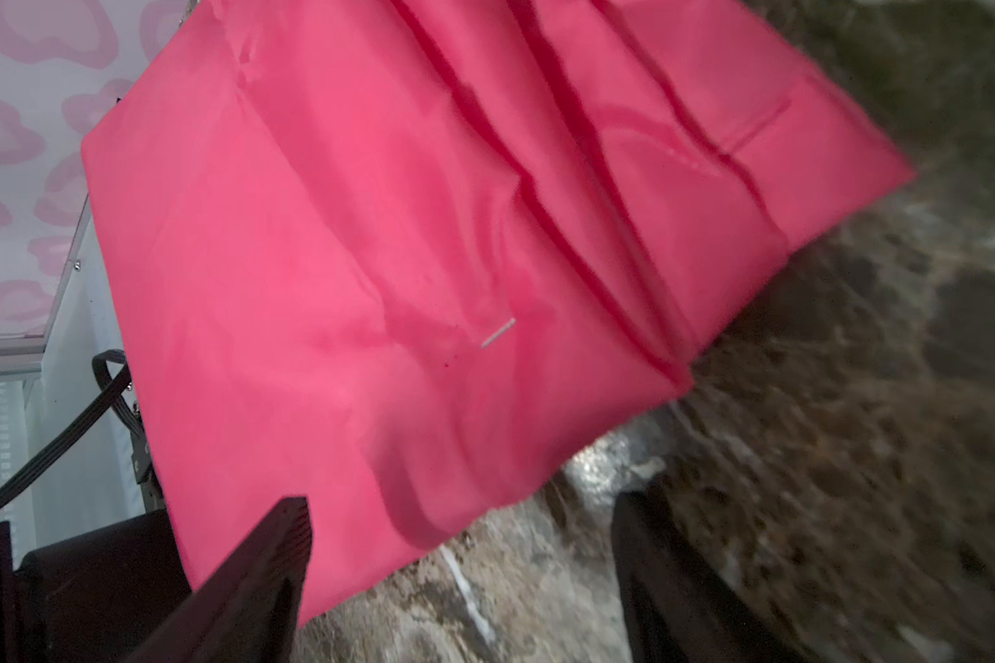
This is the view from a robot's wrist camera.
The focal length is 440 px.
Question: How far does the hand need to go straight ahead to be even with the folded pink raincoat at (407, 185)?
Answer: About 4.0 centimetres along the axis.

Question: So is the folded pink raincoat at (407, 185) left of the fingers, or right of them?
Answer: Going by the photo, left.

